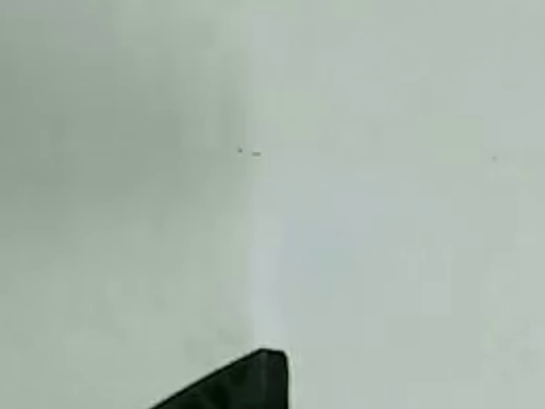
<question>How far back from the lens is the surface at column 42, row 149?</question>
<answer>Around 19.9 centimetres</answer>
<question>Range to the surface at column 468, row 255?</question>
<answer>Around 20.6 centimetres</answer>
<question>Depth estimate for the surface at column 483, row 337, please.</question>
<answer>Around 20.8 centimetres</answer>
<question>What depth would a depth sensor at the camera report for the surface at column 387, row 167?</question>
<answer>Around 20.3 centimetres</answer>
<question>I'm checking: the surface at column 529, row 142 further than 9.5 centimetres from the camera?</question>
<answer>Yes</answer>
<question>Along the viewing direction, how far away is the surface at column 180, row 205?</question>
<answer>Around 20.2 centimetres</answer>
